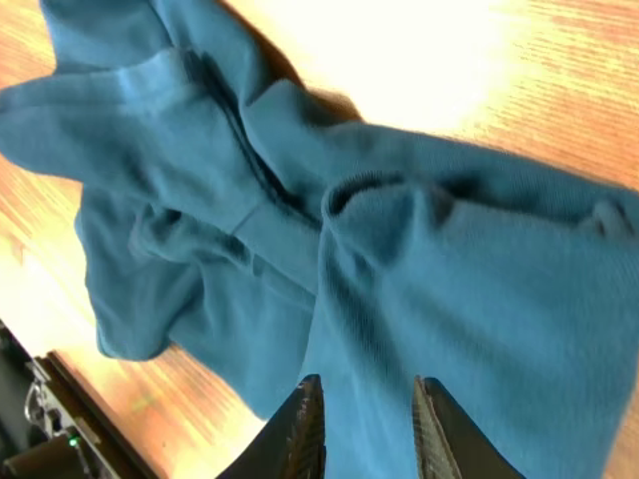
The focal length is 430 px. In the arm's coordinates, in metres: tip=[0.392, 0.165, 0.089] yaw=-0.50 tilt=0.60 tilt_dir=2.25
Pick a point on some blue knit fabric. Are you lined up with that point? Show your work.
Blue knit fabric: at (353, 252)
Going straight down, the gripper lands at: (494, 294)
Offset right in the image ~ -0.059 m
Offset up in the image ~ 0.010 m
Image right, in the arm's axes = (cos(yaw), sin(yaw)) = (cos(-0.50), sin(-0.50)) = (0.878, -0.479)
Image up, in the arm's axes = (-sin(yaw), cos(yaw)) = (0.479, 0.878)
Move = offset right * image right + offset up * image up = -0.059 * (0.878, -0.479) + 0.010 * (0.479, 0.878) = (-0.047, 0.037) m
New position = tip + move = (0.392, 0.165) + (-0.047, 0.037) = (0.345, 0.202) m
Distance to move = sqrt((-0.047)**2 + 0.037**2) = 0.060 m
Lined up (within 0.02 m)? 0.060 >= 0.02, so no
